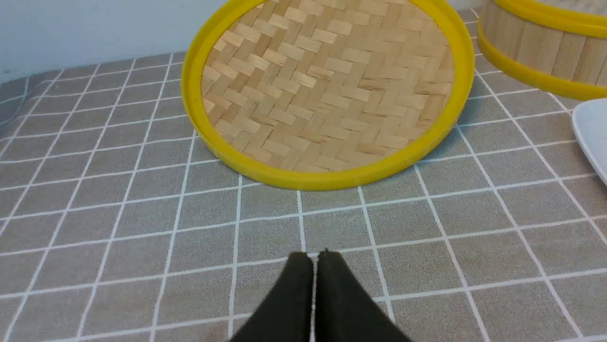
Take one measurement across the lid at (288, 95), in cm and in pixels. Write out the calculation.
True size ≈ 23.7 cm
Endpoints: (182, 95), (468, 95)
Size in pixels = 468 - 182 = 286 px
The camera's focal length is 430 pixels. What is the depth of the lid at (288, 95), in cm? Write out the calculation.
Depth = focal length × true size / size in pixels = 430 × 23.7 / 286 = 35.6 cm
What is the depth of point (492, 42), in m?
0.436
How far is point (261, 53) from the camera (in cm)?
40.0
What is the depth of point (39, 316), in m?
0.271
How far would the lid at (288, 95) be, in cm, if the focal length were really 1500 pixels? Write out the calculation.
Depth = focal length × true size / size in pixels = 1500 × 23.7 / 286 = 124.3 cm
